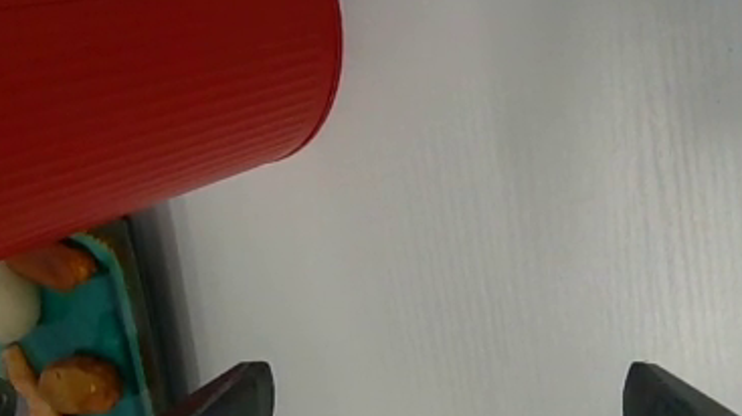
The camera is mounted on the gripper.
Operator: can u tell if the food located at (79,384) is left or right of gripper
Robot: Left.
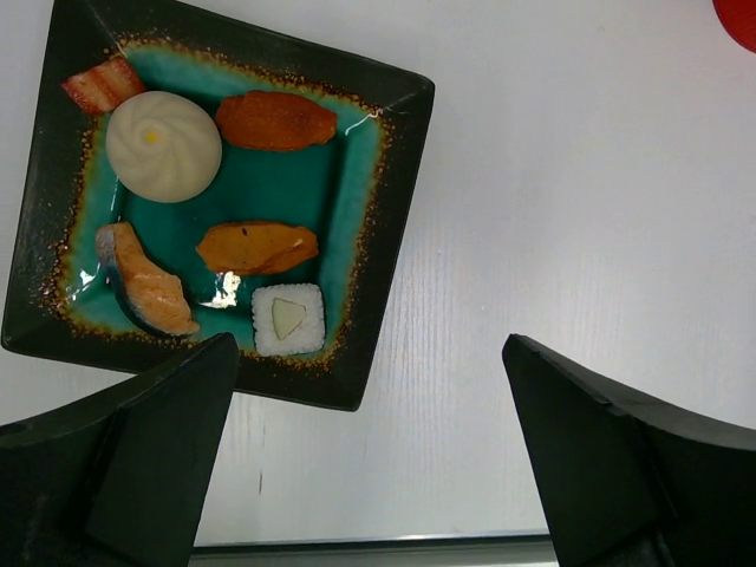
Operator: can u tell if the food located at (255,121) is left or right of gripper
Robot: Left.
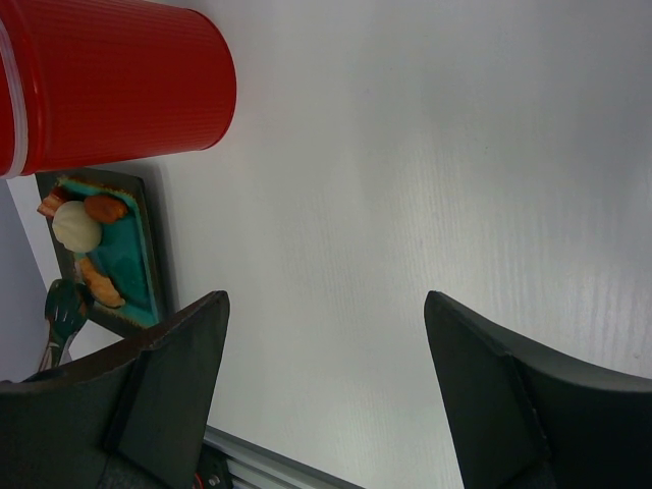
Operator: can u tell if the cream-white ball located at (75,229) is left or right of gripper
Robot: Left.
